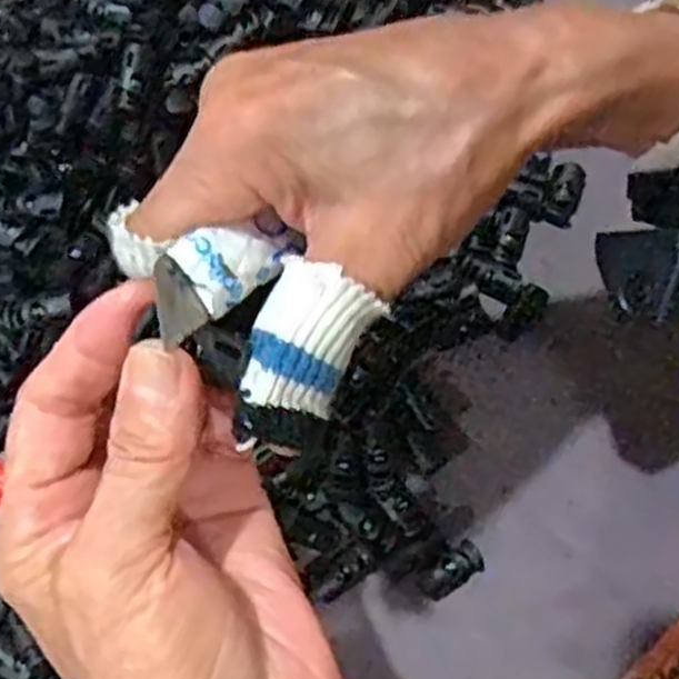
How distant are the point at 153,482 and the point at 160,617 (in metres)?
0.028

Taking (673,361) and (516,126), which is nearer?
(516,126)

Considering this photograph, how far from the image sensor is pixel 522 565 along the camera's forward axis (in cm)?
36.3

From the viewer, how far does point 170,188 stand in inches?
8.01

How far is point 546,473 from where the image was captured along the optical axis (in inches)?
14.78

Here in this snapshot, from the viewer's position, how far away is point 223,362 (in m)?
0.203

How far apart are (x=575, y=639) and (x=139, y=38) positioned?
0.305 metres

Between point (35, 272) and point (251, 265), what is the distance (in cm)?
17.0

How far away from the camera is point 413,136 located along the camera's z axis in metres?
0.197

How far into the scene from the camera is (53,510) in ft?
0.688

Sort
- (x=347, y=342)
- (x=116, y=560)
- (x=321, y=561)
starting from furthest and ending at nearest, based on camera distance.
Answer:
(x=321, y=561)
(x=347, y=342)
(x=116, y=560)

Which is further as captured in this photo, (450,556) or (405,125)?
(450,556)

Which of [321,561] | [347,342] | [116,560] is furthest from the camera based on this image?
[321,561]

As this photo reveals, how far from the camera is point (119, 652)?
0.604 feet

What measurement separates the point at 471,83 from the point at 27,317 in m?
0.218

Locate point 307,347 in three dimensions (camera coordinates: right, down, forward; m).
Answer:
(-0.008, 0.002, 0.203)

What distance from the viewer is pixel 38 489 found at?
21.0 centimetres

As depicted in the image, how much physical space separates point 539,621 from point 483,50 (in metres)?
0.240

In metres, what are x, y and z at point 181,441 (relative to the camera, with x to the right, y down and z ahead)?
(-0.036, 0.023, 0.198)

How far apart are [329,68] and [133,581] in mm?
120

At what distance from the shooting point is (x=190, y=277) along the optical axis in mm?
201

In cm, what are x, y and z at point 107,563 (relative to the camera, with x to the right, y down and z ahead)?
(-4.9, 4.7, 18.3)

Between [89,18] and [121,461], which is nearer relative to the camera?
[121,461]
